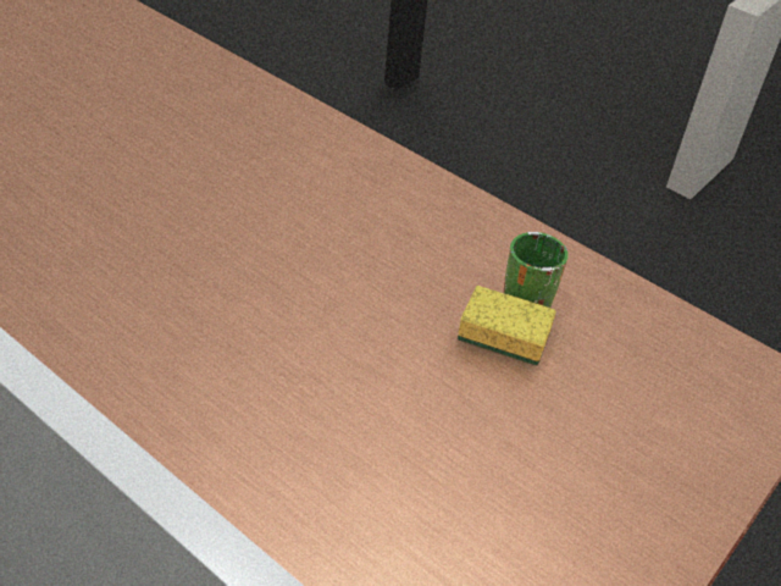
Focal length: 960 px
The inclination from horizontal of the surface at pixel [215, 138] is 0 deg.
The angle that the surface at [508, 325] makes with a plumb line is 89 deg.
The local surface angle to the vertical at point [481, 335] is 1 deg.
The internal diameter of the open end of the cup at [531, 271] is 2.2 in.
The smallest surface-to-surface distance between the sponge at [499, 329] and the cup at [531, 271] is 0.2 in.
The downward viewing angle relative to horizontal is 43 deg.
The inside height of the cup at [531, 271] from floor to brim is 2.6 in.
